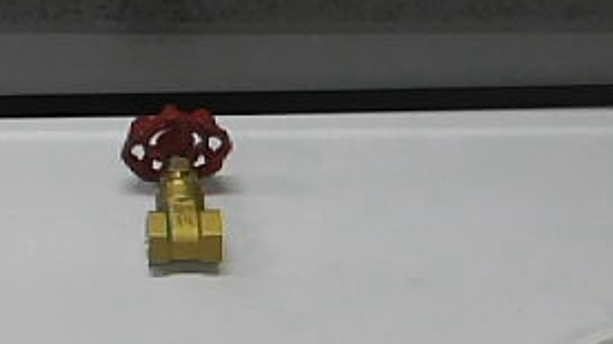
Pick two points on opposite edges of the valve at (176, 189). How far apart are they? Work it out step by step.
Real span ~ 7.3 cm
Edge pixels: (176, 107), (176, 262)
Span in pixels = 262 - 107 = 155 px
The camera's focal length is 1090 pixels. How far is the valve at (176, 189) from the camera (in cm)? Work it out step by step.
Distance = focal length * real span / span in pixels = 1090 * 7.3 / 155 = 51.3 cm
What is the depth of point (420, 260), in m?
0.505
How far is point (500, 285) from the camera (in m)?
0.494
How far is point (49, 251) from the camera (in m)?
0.503
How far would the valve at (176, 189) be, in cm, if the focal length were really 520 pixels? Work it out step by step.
Distance = focal length * real span / span in pixels = 520 * 7.3 / 155 = 24.5 cm
